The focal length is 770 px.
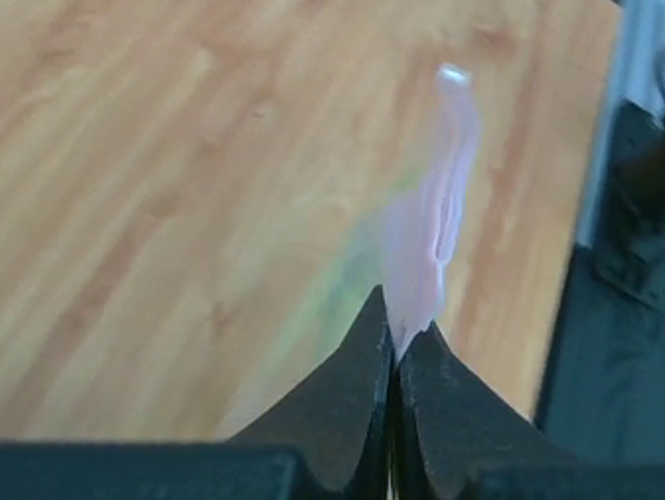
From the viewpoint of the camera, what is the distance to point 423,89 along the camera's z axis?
0.57m

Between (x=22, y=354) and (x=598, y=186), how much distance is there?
0.43m

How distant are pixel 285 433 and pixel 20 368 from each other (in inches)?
13.20

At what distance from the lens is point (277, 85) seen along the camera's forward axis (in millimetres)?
521

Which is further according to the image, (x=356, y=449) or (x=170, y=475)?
(x=356, y=449)

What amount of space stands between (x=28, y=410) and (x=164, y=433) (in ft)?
0.21

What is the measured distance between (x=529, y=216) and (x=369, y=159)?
13.2cm

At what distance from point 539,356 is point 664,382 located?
105 millimetres

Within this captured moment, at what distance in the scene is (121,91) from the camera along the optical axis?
471mm

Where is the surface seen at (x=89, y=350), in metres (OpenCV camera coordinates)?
(-0.121, 0.050, 0.400)

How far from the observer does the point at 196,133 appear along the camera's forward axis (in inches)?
18.87

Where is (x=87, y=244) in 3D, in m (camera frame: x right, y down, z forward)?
(-0.129, -0.004, 0.423)

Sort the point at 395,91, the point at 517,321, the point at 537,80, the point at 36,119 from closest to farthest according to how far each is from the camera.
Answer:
the point at 36,119 → the point at 517,321 → the point at 395,91 → the point at 537,80

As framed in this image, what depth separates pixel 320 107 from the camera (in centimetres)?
52.7

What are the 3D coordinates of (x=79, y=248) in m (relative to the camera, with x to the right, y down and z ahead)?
(-0.133, -0.002, 0.421)

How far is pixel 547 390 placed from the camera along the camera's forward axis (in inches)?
19.76

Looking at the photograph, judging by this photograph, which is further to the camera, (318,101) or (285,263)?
(318,101)

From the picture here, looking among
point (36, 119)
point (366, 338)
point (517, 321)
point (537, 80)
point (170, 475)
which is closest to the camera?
point (170, 475)

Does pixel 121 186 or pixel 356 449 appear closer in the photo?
pixel 356 449

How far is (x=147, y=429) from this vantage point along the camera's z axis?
1.293ft

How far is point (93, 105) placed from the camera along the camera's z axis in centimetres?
46.0

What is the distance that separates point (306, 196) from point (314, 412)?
1.333 ft

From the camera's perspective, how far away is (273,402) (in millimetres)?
426
